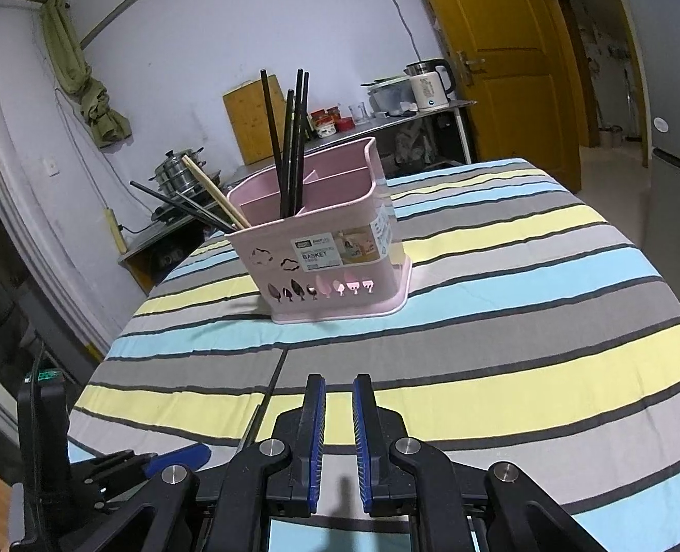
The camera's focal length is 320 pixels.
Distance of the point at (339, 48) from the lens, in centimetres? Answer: about 141.7 centimetres
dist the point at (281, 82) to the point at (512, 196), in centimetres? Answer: about 153.7 centimetres
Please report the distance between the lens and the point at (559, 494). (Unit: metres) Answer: about 0.108 metres
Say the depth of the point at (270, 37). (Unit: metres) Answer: about 1.336 metres
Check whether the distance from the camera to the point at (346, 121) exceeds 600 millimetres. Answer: yes
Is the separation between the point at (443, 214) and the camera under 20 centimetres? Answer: no
